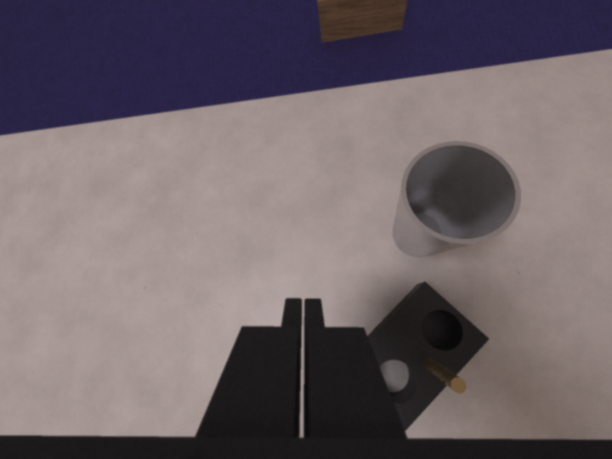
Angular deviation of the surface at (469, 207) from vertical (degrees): 5 deg
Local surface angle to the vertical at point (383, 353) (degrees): 90 deg
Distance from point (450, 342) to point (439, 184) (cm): 13.4 cm
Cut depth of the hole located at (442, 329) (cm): 2.4 cm
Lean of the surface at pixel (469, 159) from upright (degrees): 6 deg
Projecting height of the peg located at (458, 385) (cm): 6.4 cm
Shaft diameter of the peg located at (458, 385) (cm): 0.8 cm
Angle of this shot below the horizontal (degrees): 72 deg
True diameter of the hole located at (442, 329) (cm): 3.1 cm
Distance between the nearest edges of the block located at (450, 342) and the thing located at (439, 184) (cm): 2.3 cm
